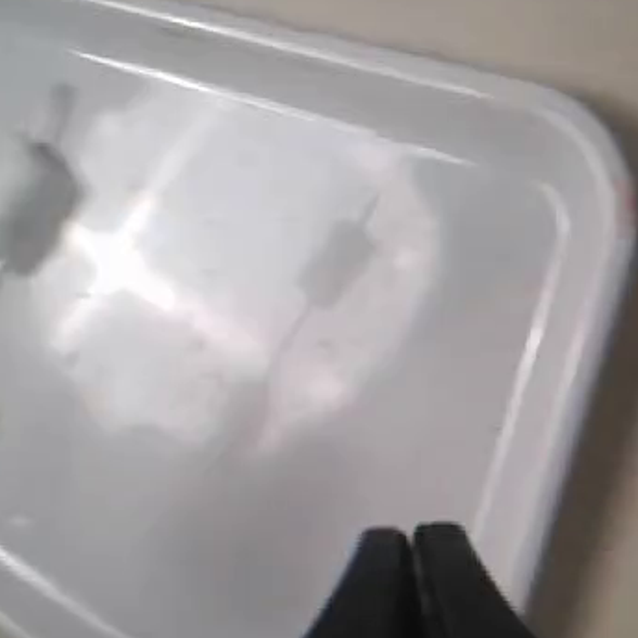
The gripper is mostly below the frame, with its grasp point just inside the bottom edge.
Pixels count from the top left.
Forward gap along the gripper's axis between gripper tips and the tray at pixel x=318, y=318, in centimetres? 12 cm ahead.
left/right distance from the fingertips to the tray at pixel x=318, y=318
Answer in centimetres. Around 2 cm to the left.
